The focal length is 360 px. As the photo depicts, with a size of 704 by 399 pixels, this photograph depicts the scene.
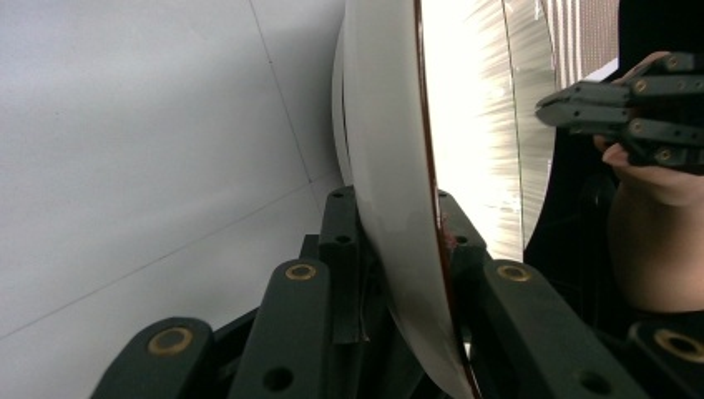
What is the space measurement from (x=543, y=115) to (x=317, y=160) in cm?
13.0

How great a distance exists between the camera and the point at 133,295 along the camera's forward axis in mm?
113

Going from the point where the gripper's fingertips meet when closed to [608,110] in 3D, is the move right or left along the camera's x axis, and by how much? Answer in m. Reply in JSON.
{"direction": "right", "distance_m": 0.126}

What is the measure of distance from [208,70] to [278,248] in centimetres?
7.2

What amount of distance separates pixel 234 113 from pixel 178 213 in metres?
0.04

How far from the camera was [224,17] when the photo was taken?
0.424 ft

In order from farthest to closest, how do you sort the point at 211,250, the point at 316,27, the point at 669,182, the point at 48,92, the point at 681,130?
the point at 669,182, the point at 681,130, the point at 316,27, the point at 211,250, the point at 48,92

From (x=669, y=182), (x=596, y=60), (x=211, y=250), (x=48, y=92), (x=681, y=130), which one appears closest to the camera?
(x=48, y=92)

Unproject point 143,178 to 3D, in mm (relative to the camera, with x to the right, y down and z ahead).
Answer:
(-66, -7, 114)

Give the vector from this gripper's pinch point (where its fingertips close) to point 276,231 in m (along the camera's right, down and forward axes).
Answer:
(-0.041, 0.006, 0.034)

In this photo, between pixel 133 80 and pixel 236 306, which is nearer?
pixel 133 80

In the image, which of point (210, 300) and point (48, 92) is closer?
point (48, 92)

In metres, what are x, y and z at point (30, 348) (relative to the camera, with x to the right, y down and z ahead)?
(-0.088, 0.040, 0.098)

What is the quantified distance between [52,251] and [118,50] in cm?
6.1

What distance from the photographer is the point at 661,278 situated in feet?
1.09

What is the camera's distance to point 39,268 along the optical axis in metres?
0.10

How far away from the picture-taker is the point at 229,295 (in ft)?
0.44

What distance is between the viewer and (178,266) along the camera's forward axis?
0.12 m

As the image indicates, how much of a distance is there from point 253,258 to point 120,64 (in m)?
0.08

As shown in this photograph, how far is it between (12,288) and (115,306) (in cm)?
2.5

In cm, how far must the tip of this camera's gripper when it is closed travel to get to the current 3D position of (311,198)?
5.4

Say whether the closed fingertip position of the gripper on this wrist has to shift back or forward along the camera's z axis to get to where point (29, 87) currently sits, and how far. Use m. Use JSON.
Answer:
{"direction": "back", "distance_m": 0.019}

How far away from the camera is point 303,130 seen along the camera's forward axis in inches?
6.09

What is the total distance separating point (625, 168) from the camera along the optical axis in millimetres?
231

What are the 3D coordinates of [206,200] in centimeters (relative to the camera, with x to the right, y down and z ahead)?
(-5.2, 0.0, 12.8)

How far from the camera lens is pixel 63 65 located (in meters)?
0.10
